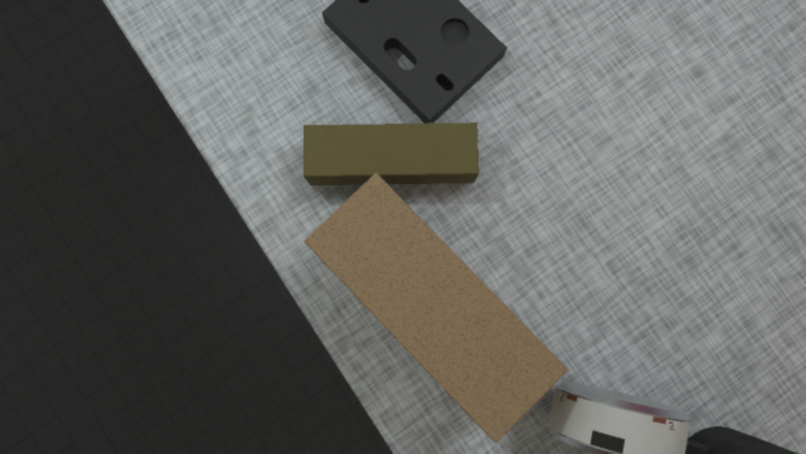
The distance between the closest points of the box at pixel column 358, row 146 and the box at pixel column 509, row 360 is 0.9 cm.
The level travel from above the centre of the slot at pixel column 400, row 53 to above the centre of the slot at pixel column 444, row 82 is 4.0 cm.
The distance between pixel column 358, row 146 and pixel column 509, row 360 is 18.1 cm.
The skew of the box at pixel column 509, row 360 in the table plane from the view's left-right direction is 46°.
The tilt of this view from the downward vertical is 7°.
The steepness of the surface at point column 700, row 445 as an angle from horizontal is 90°.
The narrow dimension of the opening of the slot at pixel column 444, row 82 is 0.8 cm.
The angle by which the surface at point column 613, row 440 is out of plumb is 70°.
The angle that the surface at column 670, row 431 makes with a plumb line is 63°.
